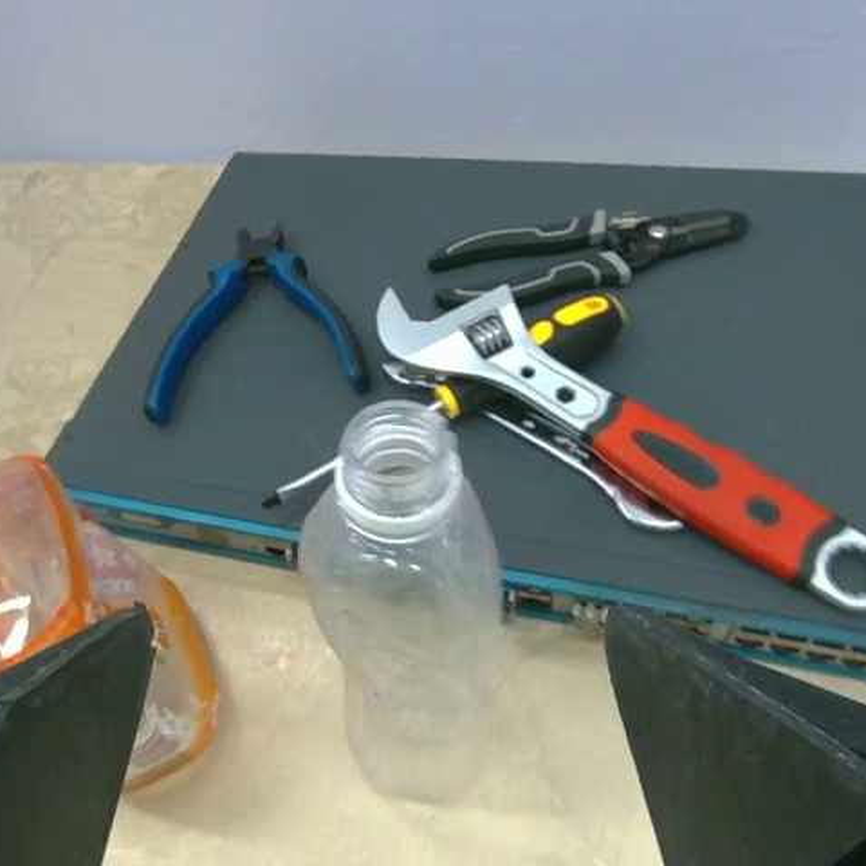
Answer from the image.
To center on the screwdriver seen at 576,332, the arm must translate right.
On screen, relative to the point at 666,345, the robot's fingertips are lower.
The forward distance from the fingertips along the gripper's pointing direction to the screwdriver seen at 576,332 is 0.230 metres.
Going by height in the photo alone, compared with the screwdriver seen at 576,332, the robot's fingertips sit lower.
